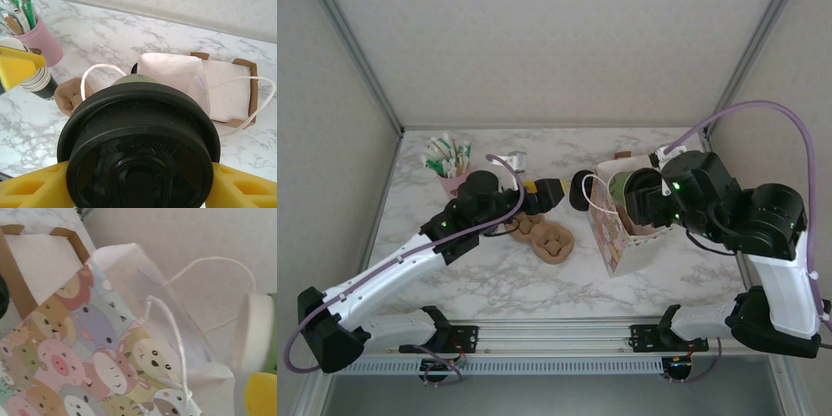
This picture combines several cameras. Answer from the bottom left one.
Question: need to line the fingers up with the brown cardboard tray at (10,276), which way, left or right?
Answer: Looks like left.

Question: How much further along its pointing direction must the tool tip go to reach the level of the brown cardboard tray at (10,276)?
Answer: About 35.9cm.

